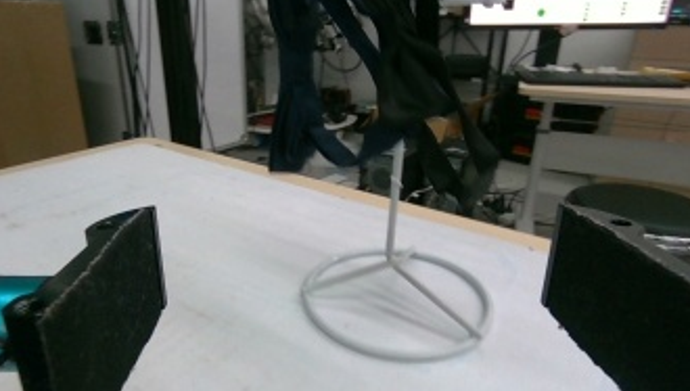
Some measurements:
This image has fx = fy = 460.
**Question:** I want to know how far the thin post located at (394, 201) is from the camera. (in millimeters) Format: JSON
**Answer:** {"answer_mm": 319}

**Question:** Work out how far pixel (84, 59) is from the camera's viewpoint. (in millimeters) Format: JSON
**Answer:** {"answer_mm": 2219}

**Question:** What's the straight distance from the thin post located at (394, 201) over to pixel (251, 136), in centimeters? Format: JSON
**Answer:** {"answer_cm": 285.4}

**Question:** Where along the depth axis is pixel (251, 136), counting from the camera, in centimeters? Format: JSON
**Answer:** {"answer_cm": 306.4}

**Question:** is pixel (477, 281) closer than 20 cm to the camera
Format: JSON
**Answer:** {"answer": false}

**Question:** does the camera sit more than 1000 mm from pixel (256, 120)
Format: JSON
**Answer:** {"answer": true}

